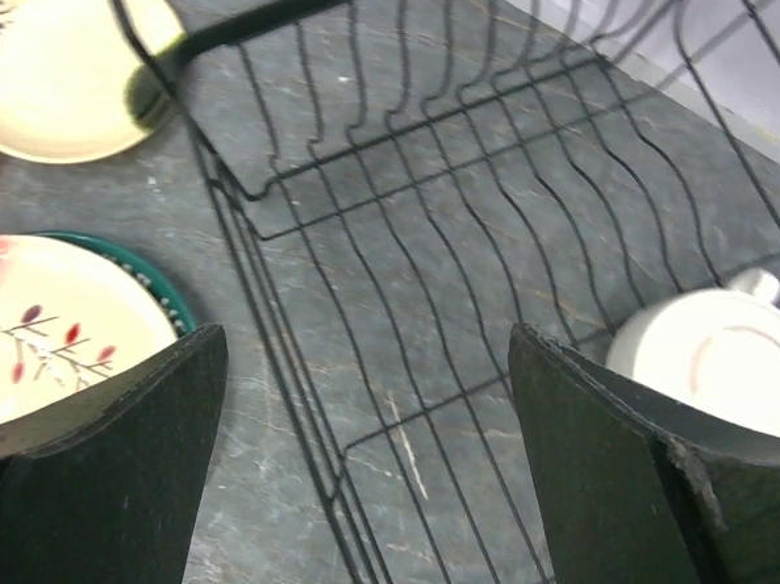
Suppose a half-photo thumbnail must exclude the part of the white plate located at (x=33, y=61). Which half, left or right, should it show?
right
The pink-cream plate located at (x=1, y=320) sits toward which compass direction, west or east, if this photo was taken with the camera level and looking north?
west
